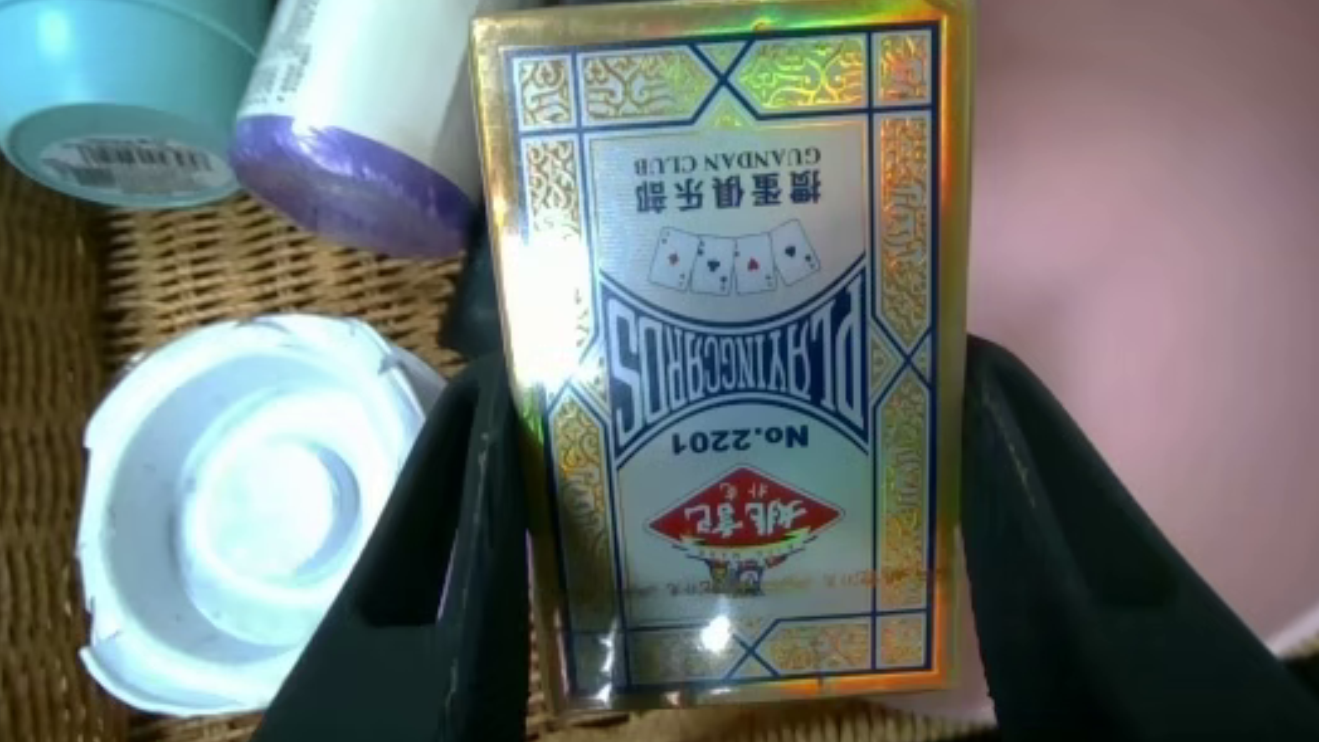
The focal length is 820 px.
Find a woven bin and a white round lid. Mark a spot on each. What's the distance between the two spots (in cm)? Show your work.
Woven bin: pixel (33, 287), depth ≈ 23.7 cm
White round lid: pixel (252, 433), depth ≈ 22.6 cm
Offset across the image ≈ 8.3 cm
Depth offset = 23.7 − 22.6 = 1.1 cm
Straight-line distance = √(offset across the image² + depth offset²) = √(8.3² + 1.1²) = 8.4 cm
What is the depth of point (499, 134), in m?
0.093
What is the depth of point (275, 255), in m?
0.262
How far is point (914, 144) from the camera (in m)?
0.093
